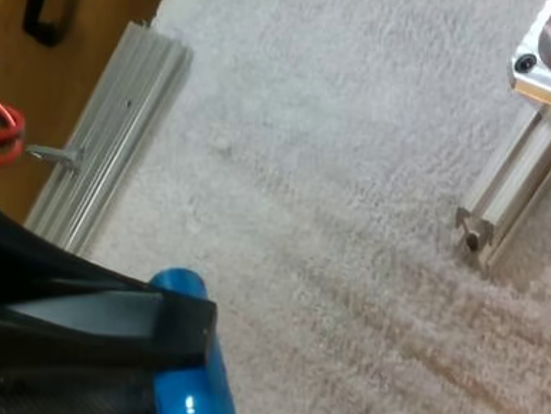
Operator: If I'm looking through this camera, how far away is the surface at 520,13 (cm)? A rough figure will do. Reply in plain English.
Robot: Relative to the camera, the surface at 520,13 sits at a depth of 50 cm.
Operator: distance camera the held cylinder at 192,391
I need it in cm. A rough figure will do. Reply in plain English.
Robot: The held cylinder at 192,391 appears at a camera distance of 20 cm.
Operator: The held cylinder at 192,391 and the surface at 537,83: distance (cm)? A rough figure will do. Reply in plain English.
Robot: The distance from the held cylinder at 192,391 to the surface at 537,83 is 27 cm.
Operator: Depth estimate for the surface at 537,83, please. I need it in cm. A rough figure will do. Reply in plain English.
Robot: The z-distance from the camera to the surface at 537,83 is 41 cm.
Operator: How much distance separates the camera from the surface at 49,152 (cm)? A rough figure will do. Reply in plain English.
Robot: Seen from the camera, the surface at 49,152 lies at a depth of 71 cm.
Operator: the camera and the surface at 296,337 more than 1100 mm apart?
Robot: No
